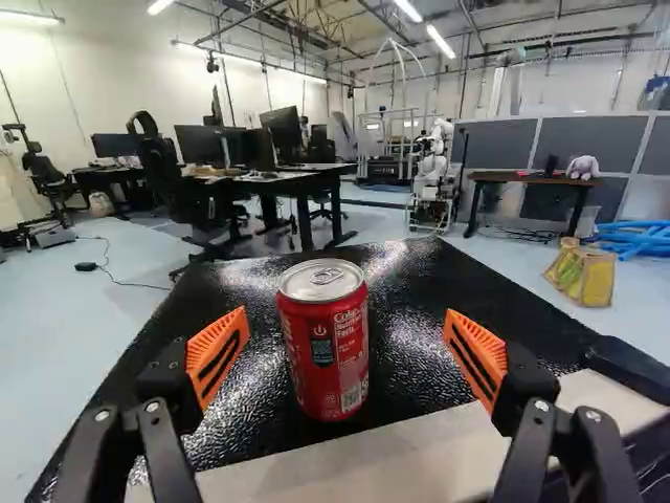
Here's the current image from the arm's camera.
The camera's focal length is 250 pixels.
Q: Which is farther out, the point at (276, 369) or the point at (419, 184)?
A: point at (419, 184)
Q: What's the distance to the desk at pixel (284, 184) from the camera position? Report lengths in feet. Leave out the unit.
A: 4.9
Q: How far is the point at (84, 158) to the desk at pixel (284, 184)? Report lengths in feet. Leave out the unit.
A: 16.9
